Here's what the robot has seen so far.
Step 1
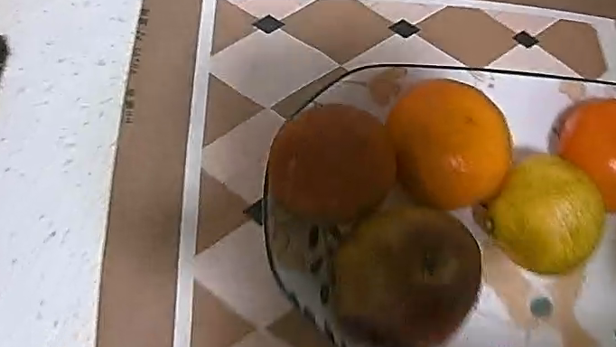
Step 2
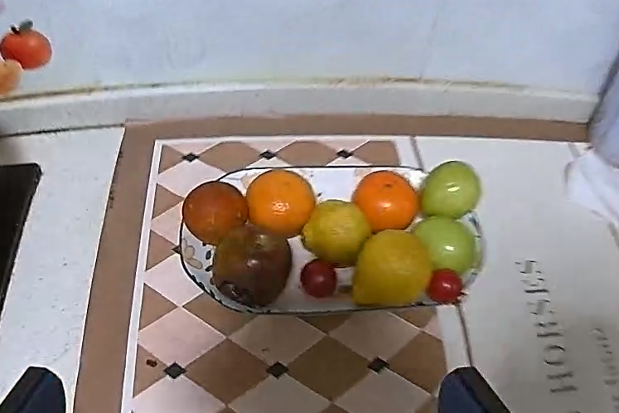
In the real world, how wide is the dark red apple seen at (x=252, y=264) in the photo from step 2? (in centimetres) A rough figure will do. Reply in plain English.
Maybe 6 cm.

